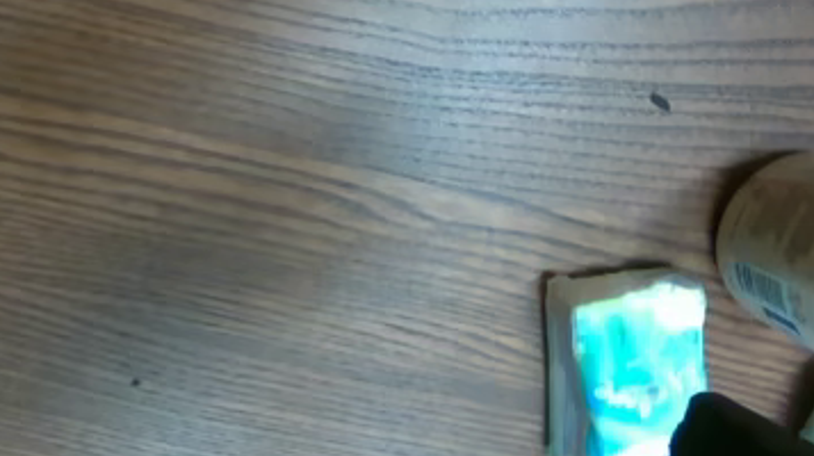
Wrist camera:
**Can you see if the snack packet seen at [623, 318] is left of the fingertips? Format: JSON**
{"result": false}

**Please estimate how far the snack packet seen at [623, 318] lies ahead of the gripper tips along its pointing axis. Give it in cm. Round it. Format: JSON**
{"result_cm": 13}

